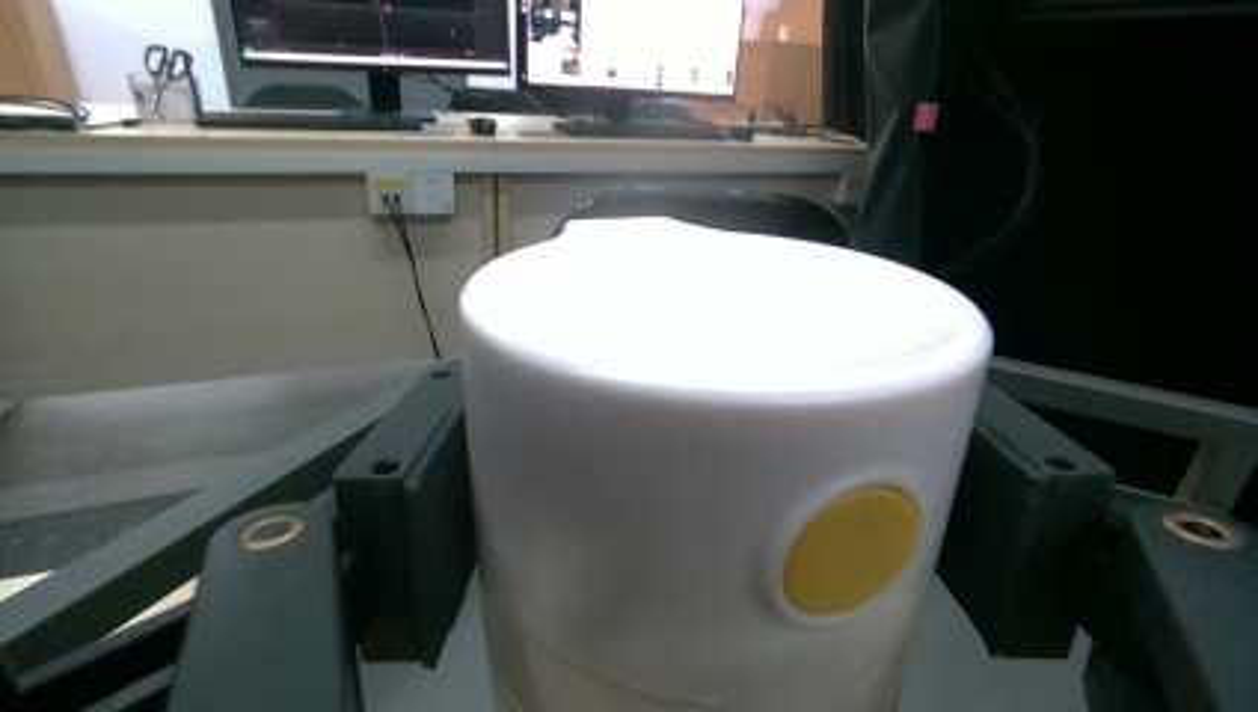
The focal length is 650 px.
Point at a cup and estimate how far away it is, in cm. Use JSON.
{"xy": [698, 446], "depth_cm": 5.7}
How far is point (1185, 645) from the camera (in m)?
0.052
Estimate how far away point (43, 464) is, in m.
1.421
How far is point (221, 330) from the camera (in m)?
1.341
